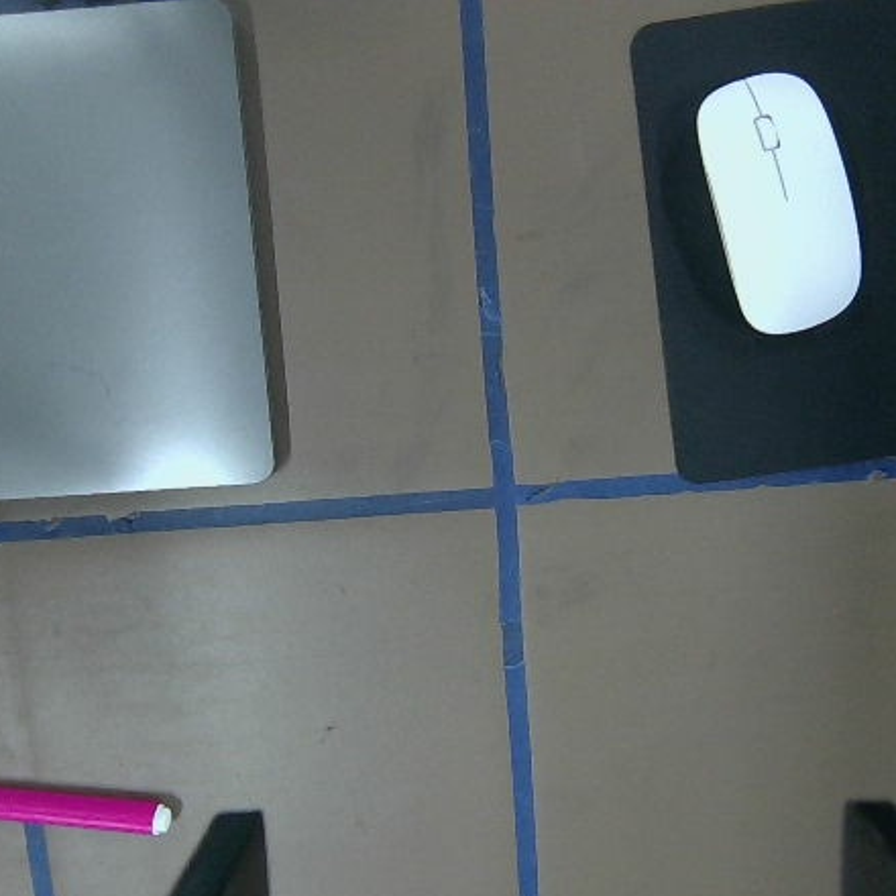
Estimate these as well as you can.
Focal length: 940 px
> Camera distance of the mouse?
40.6 centimetres.
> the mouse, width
5.9 centimetres.
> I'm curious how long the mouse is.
11.3 centimetres.
